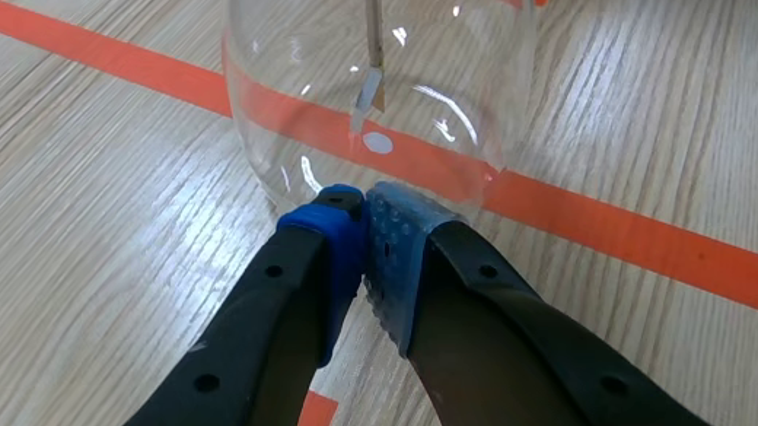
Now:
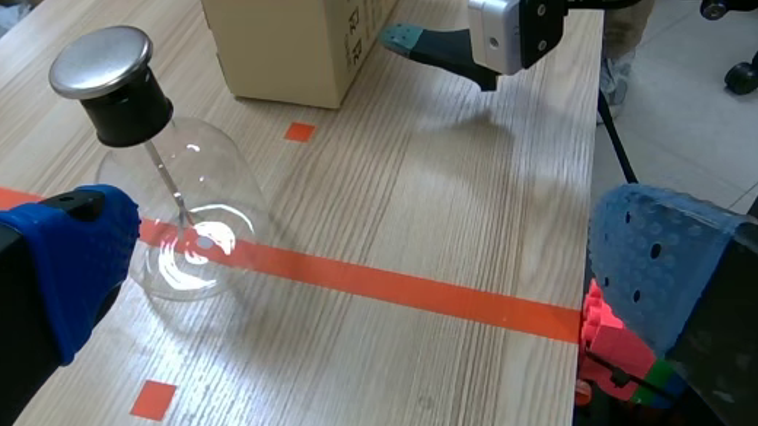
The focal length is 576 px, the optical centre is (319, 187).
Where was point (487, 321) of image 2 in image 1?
out of view
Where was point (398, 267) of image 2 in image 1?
[757, 243]
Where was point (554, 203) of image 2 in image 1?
out of view
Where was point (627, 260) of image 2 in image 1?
on the gripper
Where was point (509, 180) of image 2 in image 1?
out of view
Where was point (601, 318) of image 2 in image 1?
out of view
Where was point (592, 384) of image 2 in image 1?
out of view
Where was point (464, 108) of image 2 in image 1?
out of view
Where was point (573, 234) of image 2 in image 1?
out of view
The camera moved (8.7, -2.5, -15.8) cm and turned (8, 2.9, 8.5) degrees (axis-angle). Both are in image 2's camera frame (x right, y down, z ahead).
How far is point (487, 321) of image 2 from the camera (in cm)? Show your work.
In image 1: out of view, so can't triangulate
Depth ~ 31.1 cm
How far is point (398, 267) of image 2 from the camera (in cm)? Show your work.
In image 1: (757, 243)
Lens distortion: small
Corrected for the turn = (757, 243) rotated by (-8, -2.9, -8.5) degrees = (728, 259)
Parallax in x = 728 - 398 = 330 px
Pixels from centre = 728 - 319 = 409 px
Depth = (focal length * move right - pixels from centre * move ahead) / parallax = (576 * 8.7 - 409 * (-15.8)) / 330 = (5011.2 - (-6462.2)) / 330 = 11473.4 / 330 = 34.8 cm
